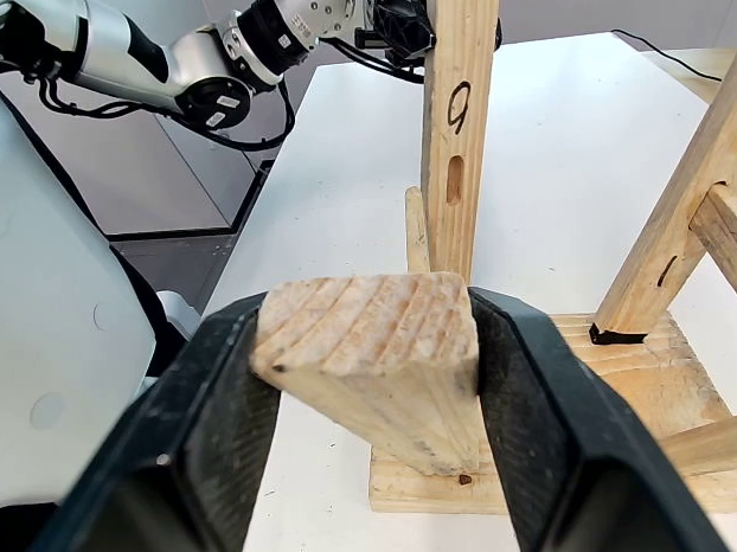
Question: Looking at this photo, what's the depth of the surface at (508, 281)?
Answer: 360mm

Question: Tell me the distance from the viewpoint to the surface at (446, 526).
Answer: 227mm

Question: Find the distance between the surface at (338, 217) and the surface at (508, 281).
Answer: 234mm

